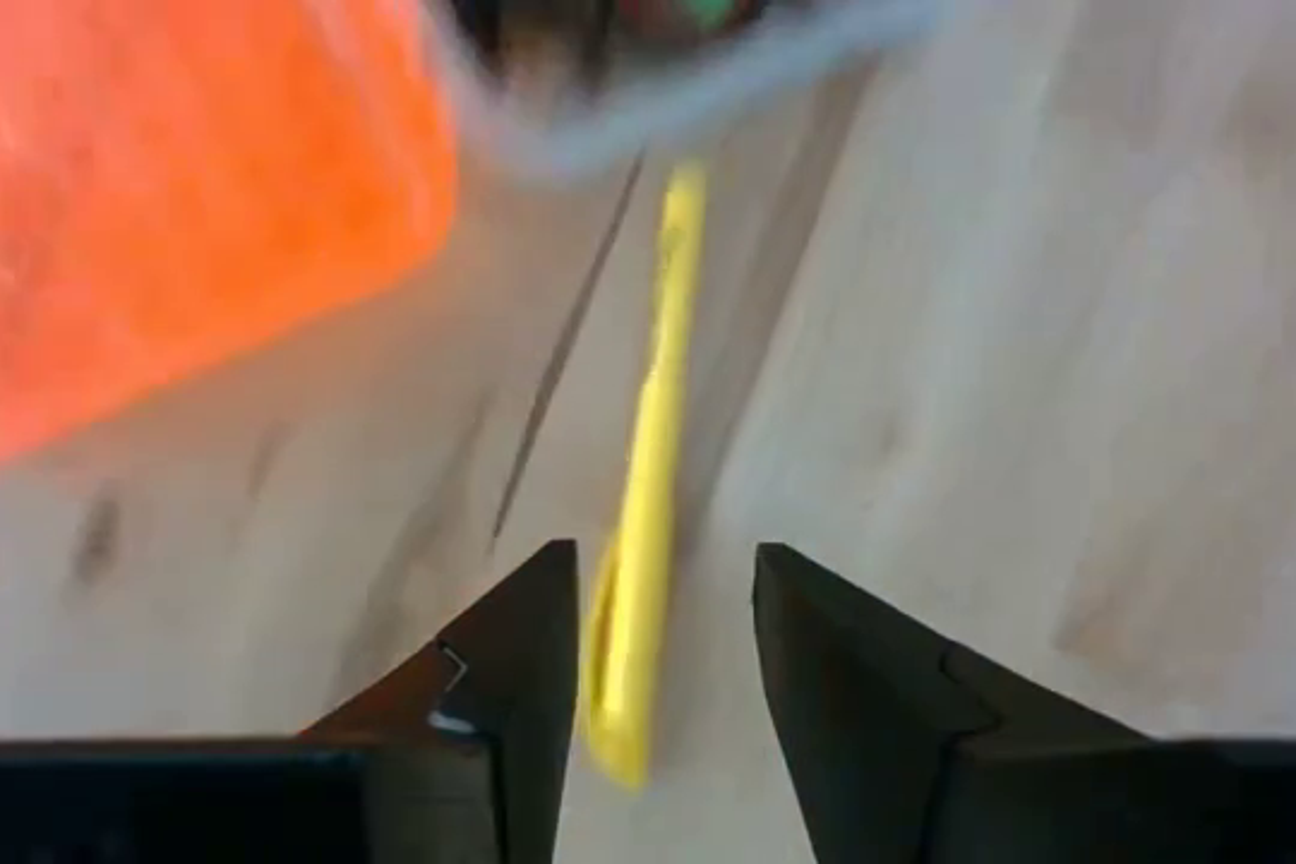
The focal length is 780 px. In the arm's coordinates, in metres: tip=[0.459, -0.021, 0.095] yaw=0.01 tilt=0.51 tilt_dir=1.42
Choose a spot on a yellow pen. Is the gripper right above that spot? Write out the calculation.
Yellow pen: at (646, 481)
Spot straight below the gripper: (612, 567)
Offset right in the image: about 0.008 m
Offset up in the image: about 0.020 m
Image right, in the arm's axes = (cos(yaw), sin(yaw)) = (cos(0.01), sin(0.01)) = (1.000, 0.010)
Image up, in the arm's axes = (-sin(yaw), cos(yaw)) = (-0.010, 1.000)
Move = offset right * image right + offset up * image up = 0.008 * (1.000, 0.010) + 0.020 * (-0.010, 1.000) = (0.008, 0.020) m
Goal = tip + move = (0.459, -0.021) + (0.008, 0.020) = (0.467, -0.001) m
Distance to move = sqrt(0.008^2 + 0.020^2) = 0.022 m
Lined up (within 0.02 m)? 0.022 >= 0.02, so no
